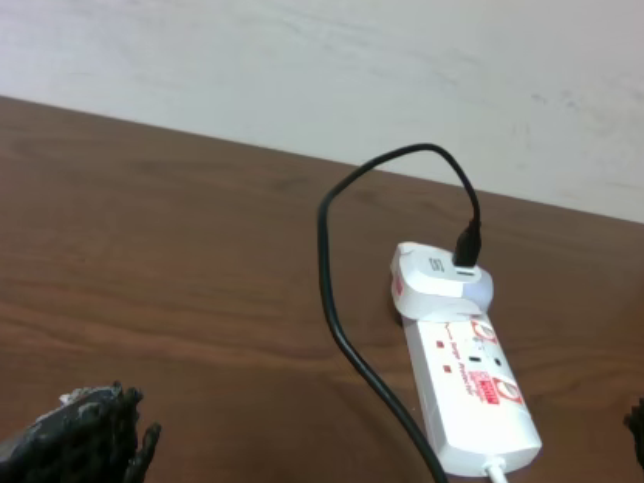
The camera is separated from the spot at pixel (393,352) by 13.6 inches.
Relative to the camera, the spot at pixel (522,47) is deeper than the spot at pixel (516,347) by 6.5 inches.
The depth of the spot at pixel (613,237) is 22.7 inches.
Depth comparison of the spot at pixel (59,263) and the spot at pixel (166,393): the farther is the spot at pixel (59,263).
